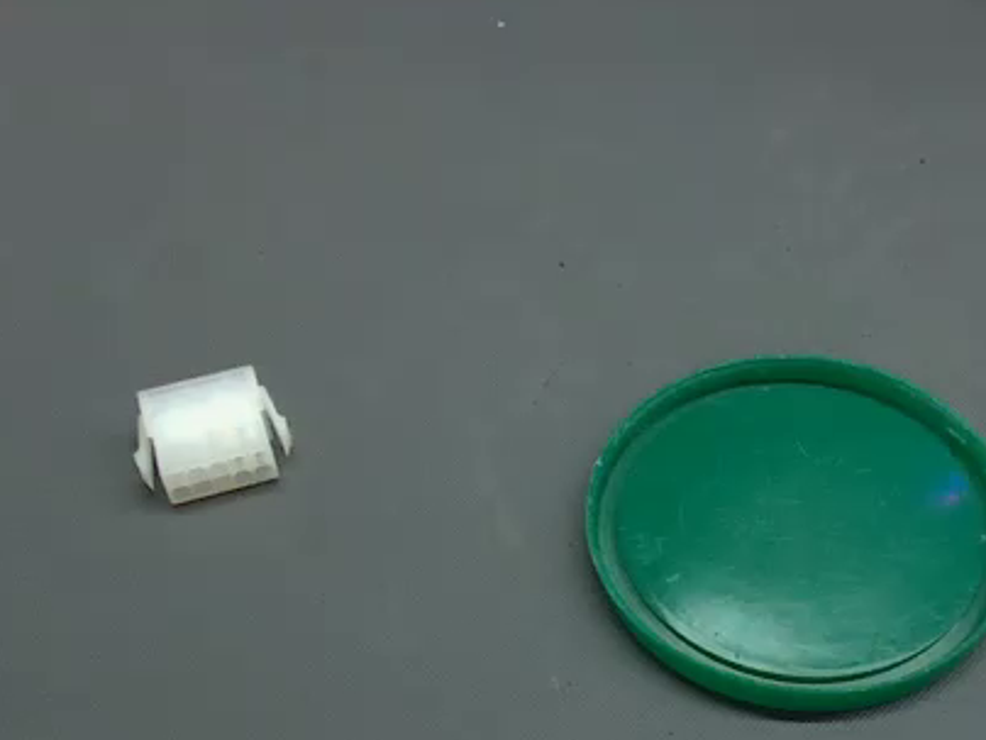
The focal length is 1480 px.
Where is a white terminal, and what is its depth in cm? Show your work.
Pixel: (206, 440)
Edges: (135, 453), (282, 417)
Span in the image = √((282 - 135)² + (453 - 417)²) = 151 px
Physical span ≈ 3.1 cm
Distance from the camera = focal length × physical span / span in the image = 1480 × 3.1 / 151 = 30.4 cm
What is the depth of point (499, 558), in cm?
30.2
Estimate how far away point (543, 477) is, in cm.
31.5
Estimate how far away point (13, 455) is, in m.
0.32
